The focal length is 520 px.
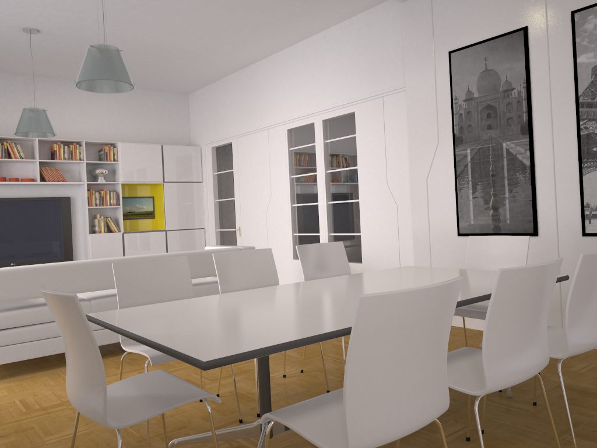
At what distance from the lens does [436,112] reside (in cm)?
512

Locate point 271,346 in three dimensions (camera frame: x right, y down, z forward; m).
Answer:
(-0.09, 0.44, 1.72)

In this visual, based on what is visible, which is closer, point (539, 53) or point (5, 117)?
point (539, 53)

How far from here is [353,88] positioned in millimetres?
6252

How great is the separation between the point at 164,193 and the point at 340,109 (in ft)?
12.6

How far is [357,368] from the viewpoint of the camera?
4.80 ft

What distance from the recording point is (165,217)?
885 cm

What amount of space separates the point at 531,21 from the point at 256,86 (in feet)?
14.4

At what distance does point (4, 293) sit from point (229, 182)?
5.71 metres

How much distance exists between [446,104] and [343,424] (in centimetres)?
399

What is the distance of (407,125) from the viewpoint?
17.7ft

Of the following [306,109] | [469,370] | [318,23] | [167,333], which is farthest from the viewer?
[306,109]

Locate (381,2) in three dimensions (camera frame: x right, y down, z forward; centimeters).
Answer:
(94, -237, 582)

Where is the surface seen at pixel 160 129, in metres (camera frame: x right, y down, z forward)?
(-2.47, -1.49, 9.25)

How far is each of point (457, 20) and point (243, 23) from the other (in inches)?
102

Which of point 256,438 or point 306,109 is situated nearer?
point 256,438

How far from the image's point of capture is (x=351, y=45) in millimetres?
6242

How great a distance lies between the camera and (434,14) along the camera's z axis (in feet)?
16.7

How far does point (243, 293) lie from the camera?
293cm

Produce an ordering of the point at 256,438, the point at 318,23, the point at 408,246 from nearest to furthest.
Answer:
the point at 256,438 → the point at 408,246 → the point at 318,23

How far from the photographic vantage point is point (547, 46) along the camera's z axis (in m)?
4.25

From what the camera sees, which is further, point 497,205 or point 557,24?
point 497,205

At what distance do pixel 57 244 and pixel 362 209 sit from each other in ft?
15.9
